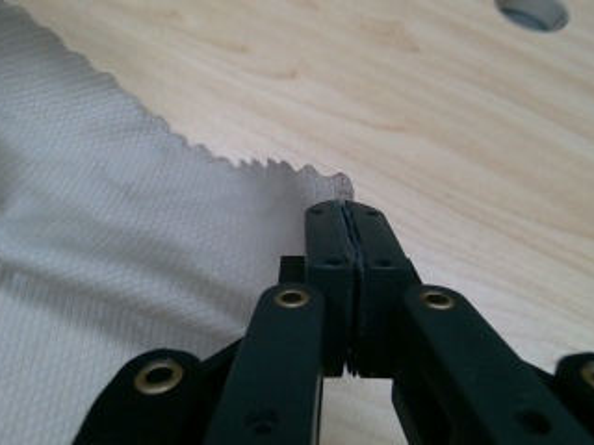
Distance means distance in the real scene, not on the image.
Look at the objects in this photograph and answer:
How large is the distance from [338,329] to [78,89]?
6.99 inches

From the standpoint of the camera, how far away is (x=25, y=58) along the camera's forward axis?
18.3 centimetres

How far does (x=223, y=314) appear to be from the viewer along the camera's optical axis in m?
0.138

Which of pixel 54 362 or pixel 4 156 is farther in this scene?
pixel 4 156

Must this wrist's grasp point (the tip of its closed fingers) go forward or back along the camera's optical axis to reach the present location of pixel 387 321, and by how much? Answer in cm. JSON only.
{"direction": "back", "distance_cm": 3.2}

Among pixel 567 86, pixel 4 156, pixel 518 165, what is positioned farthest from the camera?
pixel 567 86

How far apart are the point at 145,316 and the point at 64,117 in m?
0.108

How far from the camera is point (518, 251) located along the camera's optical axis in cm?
17.5

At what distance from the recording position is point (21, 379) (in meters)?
0.140

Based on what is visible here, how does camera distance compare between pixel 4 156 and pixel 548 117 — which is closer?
pixel 4 156

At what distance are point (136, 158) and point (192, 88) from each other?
0.168 feet

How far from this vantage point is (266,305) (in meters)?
0.071

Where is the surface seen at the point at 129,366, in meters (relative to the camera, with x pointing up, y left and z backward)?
(-0.022, 0.025, -0.061)

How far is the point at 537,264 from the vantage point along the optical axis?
173 millimetres

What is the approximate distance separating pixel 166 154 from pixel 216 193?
0.108ft

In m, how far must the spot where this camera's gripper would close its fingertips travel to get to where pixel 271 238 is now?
0.053

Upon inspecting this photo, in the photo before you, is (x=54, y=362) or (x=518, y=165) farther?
(x=518, y=165)

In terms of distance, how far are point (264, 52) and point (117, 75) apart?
0.257ft

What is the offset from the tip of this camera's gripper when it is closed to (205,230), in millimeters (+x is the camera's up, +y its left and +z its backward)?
(3, 49, -52)

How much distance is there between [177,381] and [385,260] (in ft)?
0.150

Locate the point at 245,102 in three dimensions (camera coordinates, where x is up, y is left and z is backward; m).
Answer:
(0.061, 0.026, -0.207)

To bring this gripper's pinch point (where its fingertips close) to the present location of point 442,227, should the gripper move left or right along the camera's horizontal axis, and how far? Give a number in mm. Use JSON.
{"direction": "right", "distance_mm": 53}

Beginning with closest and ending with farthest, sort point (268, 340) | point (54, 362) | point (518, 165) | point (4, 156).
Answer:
point (268, 340) < point (54, 362) < point (4, 156) < point (518, 165)

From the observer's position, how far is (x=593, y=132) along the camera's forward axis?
0.213m

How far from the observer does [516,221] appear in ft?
0.598

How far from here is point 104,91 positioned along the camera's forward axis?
0.195 metres

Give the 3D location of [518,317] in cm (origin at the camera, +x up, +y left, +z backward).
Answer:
(-3.9, -9.0, -16.0)
